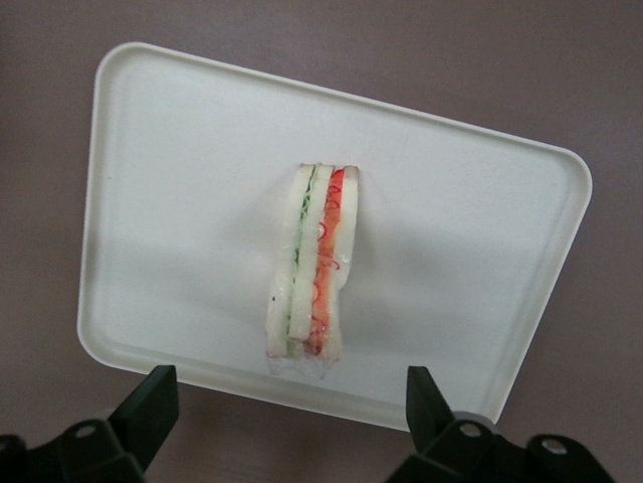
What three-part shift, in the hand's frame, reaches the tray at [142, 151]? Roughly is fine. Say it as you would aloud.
left by thirteen centimetres / up by ten centimetres / forward by sixteen centimetres
